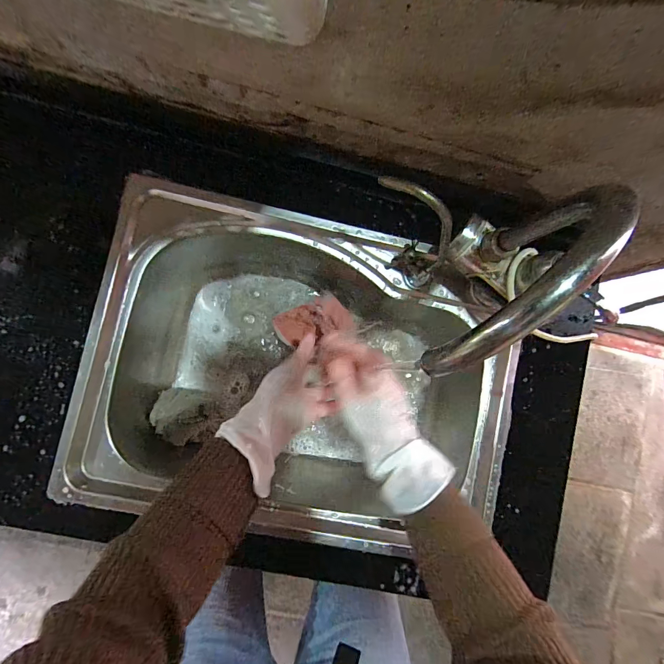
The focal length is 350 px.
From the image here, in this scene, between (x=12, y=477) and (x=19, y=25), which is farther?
(x=12, y=477)

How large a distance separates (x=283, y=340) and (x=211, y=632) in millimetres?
428

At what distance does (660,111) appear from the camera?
0.950ft

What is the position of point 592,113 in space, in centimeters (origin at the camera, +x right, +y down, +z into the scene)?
(22.5, -18.9, 30.2)

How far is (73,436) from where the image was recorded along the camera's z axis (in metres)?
0.438

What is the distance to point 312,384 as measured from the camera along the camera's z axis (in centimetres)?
52.3

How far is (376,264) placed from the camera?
1.626 feet

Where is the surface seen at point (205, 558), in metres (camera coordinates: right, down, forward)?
(-0.116, 0.206, 0.319)

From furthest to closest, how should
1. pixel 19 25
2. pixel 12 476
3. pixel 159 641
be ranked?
pixel 12 476 > pixel 19 25 > pixel 159 641

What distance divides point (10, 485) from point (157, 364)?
0.773 ft

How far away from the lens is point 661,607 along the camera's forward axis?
4.341 feet

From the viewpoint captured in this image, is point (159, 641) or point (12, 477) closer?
point (159, 641)

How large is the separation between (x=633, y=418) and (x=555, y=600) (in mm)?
729

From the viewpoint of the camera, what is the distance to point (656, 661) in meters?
1.304

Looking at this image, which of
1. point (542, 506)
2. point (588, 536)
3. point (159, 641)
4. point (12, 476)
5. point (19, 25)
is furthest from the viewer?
point (588, 536)

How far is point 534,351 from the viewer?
501 mm

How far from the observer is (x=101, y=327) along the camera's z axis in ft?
1.464

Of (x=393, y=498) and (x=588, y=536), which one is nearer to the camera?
(x=393, y=498)

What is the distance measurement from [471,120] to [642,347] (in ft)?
5.210

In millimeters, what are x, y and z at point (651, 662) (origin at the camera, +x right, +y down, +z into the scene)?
(1197, 1236, 1308)

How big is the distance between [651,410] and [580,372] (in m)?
1.219

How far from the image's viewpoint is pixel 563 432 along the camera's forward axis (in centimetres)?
49.6

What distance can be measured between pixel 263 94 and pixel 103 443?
0.462 m
